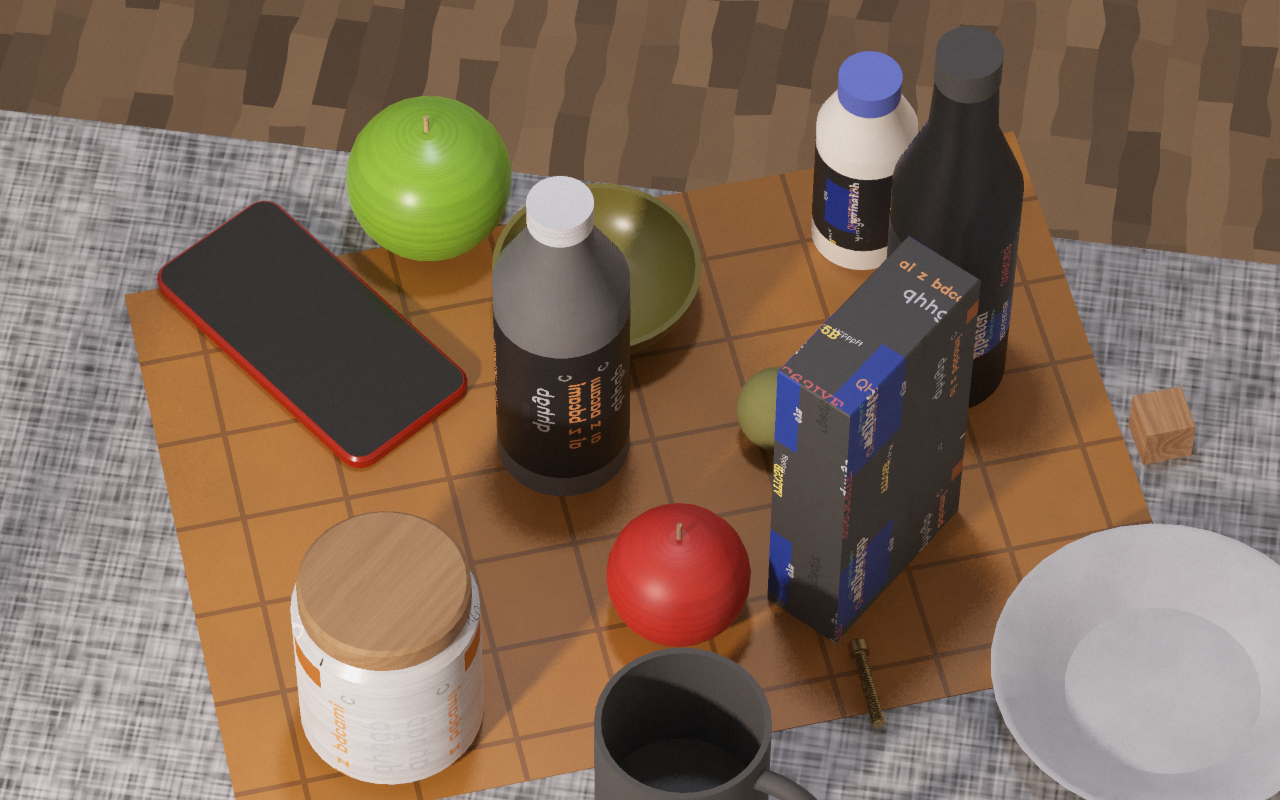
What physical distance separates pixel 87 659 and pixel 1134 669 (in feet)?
1.569

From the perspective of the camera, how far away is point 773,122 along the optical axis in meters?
3.355

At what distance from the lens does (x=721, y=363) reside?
2.399 m

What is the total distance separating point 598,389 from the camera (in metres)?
2.292

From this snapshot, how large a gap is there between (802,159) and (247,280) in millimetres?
973

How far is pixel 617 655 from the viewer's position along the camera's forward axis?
2.302 meters

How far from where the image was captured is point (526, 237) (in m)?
2.241

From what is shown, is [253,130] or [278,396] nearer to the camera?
[278,396]

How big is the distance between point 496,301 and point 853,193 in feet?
0.695

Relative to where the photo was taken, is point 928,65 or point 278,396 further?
point 928,65

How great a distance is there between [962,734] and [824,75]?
1.160 m

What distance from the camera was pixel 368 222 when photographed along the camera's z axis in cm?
239.9

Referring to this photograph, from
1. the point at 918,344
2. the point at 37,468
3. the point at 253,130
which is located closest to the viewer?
the point at 918,344

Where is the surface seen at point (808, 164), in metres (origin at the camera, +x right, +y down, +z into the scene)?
(0.112, -0.156, 3.335)

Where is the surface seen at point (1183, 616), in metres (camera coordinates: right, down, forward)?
(0.250, 0.099, 2.311)

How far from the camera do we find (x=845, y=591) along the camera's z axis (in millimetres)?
2278

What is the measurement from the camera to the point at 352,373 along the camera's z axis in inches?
93.87
